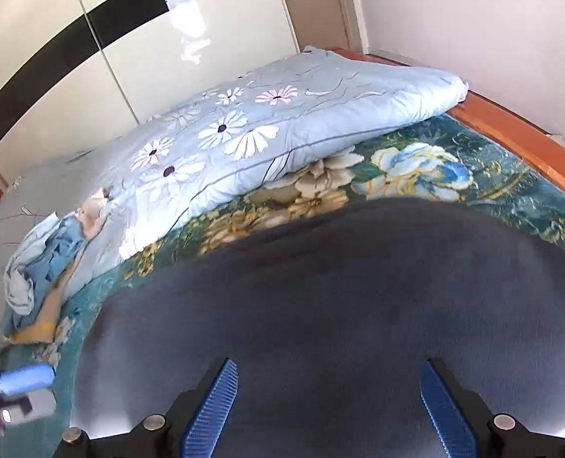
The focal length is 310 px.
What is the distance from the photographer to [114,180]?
0.96 m

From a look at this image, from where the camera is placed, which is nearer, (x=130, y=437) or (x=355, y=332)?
(x=130, y=437)

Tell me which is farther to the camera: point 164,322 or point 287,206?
point 287,206

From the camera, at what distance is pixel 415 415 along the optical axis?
11.6 centimetres

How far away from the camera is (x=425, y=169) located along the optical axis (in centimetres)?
49.2

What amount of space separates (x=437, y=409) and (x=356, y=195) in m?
0.45

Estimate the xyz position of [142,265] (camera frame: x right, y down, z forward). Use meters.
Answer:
(-0.290, 0.064, 0.584)

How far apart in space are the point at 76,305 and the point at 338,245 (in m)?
0.69

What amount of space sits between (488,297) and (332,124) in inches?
20.19

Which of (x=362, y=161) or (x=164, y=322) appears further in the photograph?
(x=362, y=161)

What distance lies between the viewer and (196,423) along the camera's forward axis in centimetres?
6.9

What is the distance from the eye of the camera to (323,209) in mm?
501

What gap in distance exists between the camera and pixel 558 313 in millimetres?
109

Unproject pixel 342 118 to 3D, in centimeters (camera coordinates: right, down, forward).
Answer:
(11.1, -22.7, 58.2)

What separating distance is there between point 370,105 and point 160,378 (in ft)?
1.97

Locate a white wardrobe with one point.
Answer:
(105, 41)

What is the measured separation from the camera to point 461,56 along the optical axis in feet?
5.43

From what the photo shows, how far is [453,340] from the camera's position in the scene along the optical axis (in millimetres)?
127

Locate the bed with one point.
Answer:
(249, 140)
